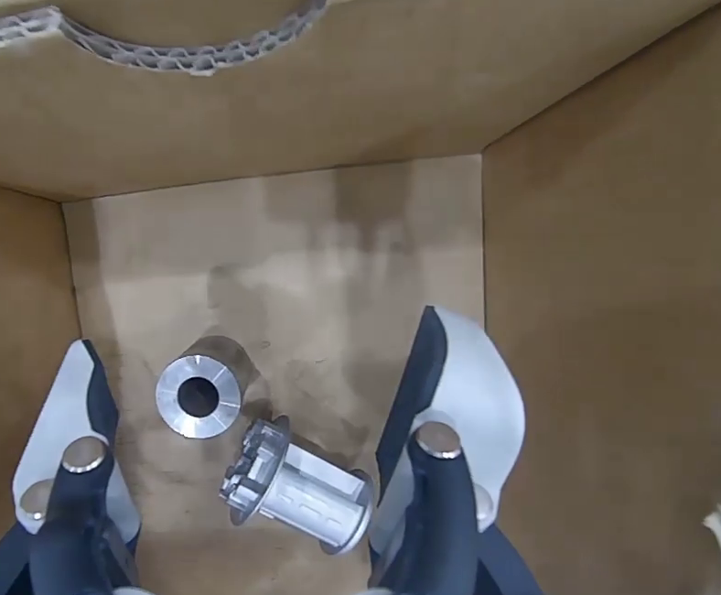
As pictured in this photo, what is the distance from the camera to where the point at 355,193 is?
0.750 ft

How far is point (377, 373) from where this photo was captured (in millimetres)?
240

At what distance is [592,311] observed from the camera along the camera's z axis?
0.15m

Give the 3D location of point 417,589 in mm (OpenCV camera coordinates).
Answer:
(8, 42, 64)

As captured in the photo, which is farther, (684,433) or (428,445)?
(684,433)

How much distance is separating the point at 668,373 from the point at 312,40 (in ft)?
0.39

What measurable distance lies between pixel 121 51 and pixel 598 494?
186 millimetres

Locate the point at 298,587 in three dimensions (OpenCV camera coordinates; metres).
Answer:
(-0.036, 0.173, 0.251)

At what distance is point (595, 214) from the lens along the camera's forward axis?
0.15 m

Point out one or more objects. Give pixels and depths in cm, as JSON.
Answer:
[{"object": "box walls", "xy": [618, 287], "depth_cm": 14.1}, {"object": "flanged silver cylinder", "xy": [298, 496], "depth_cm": 20.0}, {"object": "bore", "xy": [201, 394], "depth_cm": 19.1}]

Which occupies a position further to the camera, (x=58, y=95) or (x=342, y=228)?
(x=342, y=228)

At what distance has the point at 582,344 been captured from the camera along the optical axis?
16.0 cm

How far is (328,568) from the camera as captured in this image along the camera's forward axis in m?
0.25

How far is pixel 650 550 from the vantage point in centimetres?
13.2

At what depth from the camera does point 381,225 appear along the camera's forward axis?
232mm

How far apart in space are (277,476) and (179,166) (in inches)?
5.72

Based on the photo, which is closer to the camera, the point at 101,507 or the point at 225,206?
the point at 101,507

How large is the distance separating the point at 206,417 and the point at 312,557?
123mm
